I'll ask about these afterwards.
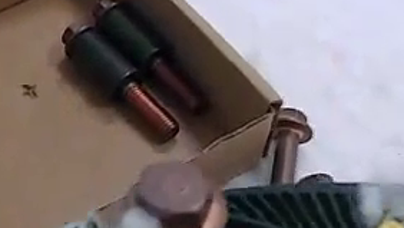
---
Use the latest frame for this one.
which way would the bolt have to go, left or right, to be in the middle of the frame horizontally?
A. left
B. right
B. right
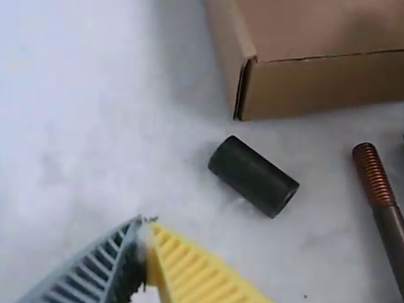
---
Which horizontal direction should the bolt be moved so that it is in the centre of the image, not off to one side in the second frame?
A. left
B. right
A. left
